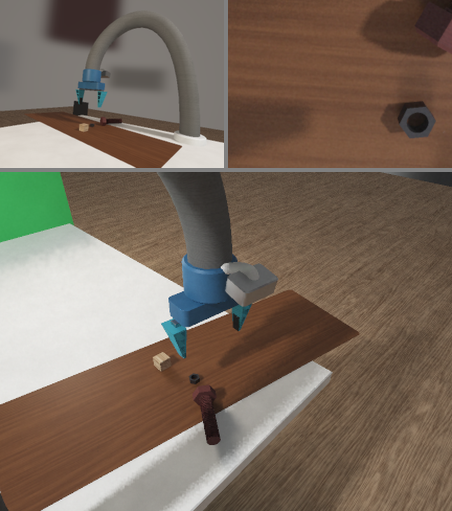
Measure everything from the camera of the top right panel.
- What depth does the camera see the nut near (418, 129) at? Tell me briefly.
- 0.208 m.
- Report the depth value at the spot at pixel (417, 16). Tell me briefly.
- Maybe 0.195 m.
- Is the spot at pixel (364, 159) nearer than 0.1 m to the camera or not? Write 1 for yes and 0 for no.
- 0
